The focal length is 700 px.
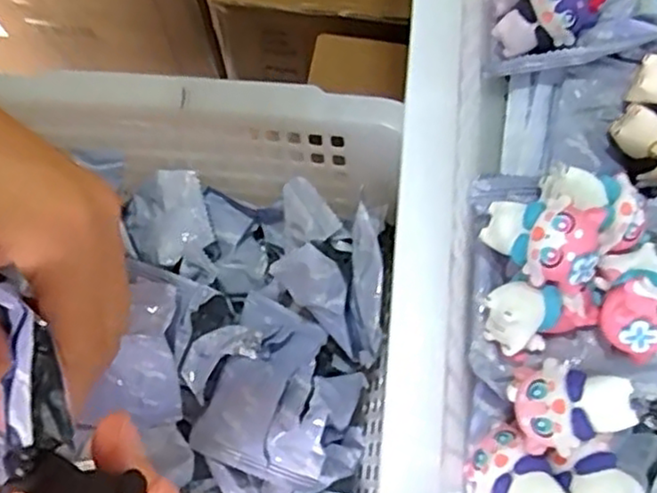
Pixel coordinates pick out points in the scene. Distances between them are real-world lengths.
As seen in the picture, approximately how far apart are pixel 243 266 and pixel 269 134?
7.3 cm

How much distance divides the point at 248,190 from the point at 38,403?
0.598ft

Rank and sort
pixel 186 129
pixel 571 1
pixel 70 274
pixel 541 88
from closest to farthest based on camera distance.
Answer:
pixel 70 274, pixel 571 1, pixel 541 88, pixel 186 129

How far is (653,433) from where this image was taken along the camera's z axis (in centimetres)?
26.4

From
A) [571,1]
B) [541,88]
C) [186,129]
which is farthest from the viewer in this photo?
[186,129]

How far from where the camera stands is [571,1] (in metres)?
0.271

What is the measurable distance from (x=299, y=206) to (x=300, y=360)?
0.075 m

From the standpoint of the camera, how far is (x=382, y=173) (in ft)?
1.094

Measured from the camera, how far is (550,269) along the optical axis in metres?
0.225

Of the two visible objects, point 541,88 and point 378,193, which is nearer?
point 541,88

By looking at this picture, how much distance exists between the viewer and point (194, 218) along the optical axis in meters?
0.354

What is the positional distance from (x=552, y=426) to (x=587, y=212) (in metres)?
0.070

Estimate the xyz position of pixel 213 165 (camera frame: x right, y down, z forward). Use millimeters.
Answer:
(-59, -41, 357)

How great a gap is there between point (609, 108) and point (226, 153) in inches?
6.96

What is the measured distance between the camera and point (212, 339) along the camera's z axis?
1.102 feet

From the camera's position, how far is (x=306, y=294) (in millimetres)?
317

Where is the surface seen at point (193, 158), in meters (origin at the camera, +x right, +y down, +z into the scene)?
(-0.068, -0.044, 0.353)

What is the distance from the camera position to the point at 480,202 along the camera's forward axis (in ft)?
0.829

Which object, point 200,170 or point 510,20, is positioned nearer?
point 510,20

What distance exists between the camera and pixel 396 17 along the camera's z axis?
2.498 ft

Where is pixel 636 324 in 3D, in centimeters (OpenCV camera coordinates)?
(9.6, 2.4, 21.9)

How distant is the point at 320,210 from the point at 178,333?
87 mm
